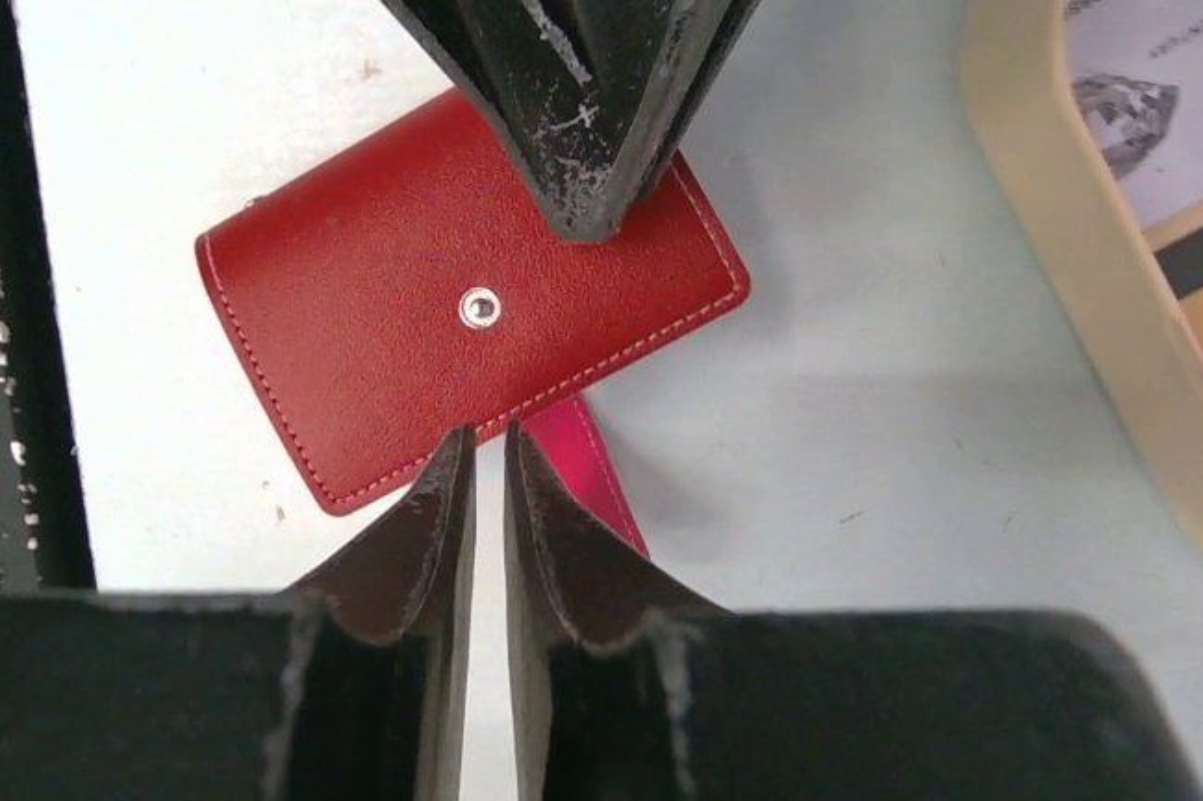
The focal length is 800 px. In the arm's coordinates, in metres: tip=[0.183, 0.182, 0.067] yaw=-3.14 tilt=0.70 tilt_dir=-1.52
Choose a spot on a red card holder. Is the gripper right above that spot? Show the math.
Red card holder: at (421, 317)
Going straight down, the gripper lands at: (492, 411)
Error right in the picture ≈ -0.015 m
Error up in the picture ≈ 0.020 m
Picture right, in the arm's axes = (cos(yaw), sin(yaw)) = (cos(-3.14), sin(-3.14)) = (-1.000, -0.002)
Picture up, in the arm's axes = (-sin(yaw), cos(yaw)) = (0.002, -1.000)
Move = error right · picture right + error up · picture up = -0.015 · (-1.000, -0.002) + 0.020 · (0.002, -1.000) = (0.015, -0.020) m
New position = tip + move = (0.183, 0.182) + (0.015, -0.020) = (0.198, 0.162) m
Length of the move = √(0.015² + (-0.020)²) = 0.025 m
Lined up (within 0.02 m)? 0.025 ≥ 0.02, so no
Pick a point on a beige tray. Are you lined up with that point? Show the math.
Beige tray: at (1126, 310)
Going straight down, the gripper lands at: (492, 411)
Error right in the picture ≈ 0.134 m
Error up in the picture ≈ 0.024 m
Picture right, in the arm's axes = (cos(yaw), sin(yaw)) = (cos(-3.14), sin(-3.14)) = (-1.000, -0.002)
Picture up, in the arm's axes = (-sin(yaw), cos(yaw)) = (0.002, -1.000)
Move = error right · picture right + error up · picture up = 0.134 · (-1.000, -0.002) + 0.024 · (0.002, -1.000) = (-0.134, -0.024) m
New position = tip + move = (0.183, 0.182) + (-0.134, -0.024) = (0.049, 0.158) m
Length of the move = √((-0.134)² + (-0.024)²) = 0.136 m
Lined up (within 0.02 m)? 0.136 ≥ 0.02, so no
